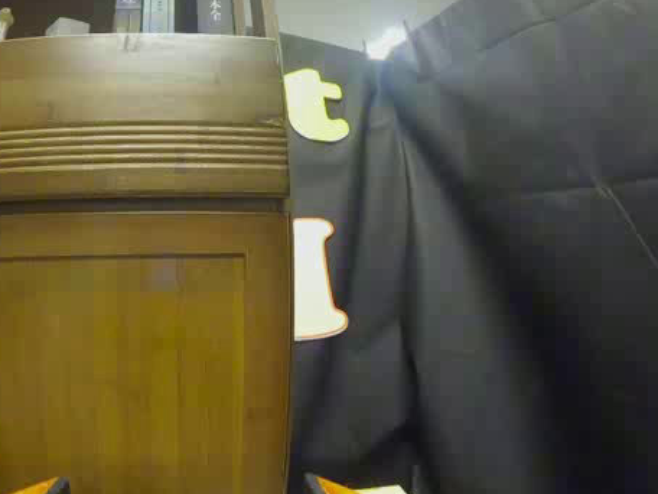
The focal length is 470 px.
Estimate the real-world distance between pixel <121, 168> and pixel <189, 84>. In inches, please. 3.5 in
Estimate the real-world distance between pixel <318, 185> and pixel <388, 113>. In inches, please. 15.2 in
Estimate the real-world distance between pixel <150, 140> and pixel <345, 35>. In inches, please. 52.9 in
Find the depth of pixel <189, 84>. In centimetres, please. 30.9 cm
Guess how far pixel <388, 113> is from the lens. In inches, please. 51.7 in
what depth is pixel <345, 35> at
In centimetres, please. 141.4 cm
